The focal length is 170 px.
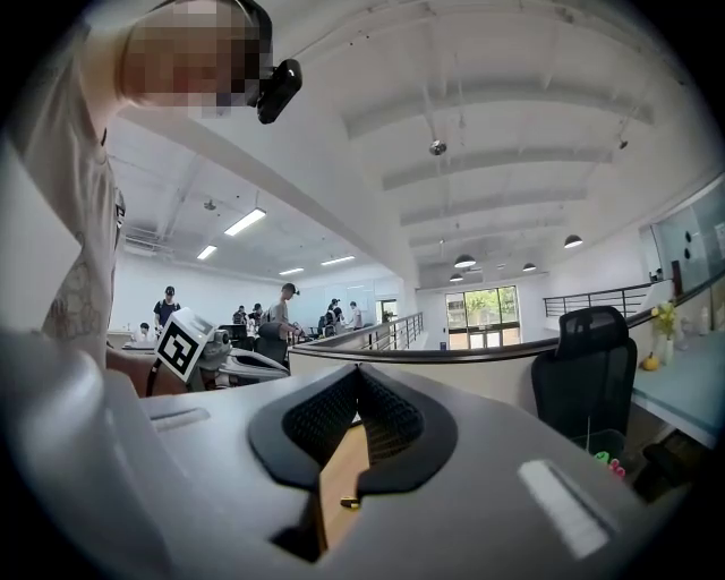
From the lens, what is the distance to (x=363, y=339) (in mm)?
2262

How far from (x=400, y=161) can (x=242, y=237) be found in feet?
16.505

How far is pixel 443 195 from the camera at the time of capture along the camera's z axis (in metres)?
3.600

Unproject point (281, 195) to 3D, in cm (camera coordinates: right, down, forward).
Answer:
(-64.9, -72.6, 121.4)

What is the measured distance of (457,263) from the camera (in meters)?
3.698

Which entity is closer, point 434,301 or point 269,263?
point 434,301

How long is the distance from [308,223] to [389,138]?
313.7 cm

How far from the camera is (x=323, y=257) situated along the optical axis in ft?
21.801

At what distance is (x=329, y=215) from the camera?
1610 millimetres

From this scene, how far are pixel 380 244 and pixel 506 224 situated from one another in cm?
479.0

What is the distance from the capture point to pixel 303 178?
4.014 feet

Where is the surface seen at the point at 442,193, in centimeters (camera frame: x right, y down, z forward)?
(187.9, -216.6, 351.8)

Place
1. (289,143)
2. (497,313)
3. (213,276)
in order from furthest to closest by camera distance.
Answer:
(497,313) → (213,276) → (289,143)

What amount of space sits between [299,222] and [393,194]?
263.0 cm

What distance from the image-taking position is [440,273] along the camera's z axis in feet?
20.457

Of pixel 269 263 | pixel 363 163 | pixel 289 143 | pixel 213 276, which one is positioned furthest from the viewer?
pixel 269 263

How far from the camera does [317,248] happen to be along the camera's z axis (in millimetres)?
6327

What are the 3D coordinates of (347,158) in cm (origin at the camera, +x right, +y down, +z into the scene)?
(-20.2, -172.5, 200.1)

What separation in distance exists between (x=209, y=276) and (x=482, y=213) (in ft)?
30.111

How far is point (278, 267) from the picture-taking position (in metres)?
7.155

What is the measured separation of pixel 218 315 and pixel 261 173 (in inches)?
258.32

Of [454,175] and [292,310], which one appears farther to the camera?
[292,310]

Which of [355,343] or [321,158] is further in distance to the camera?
[355,343]
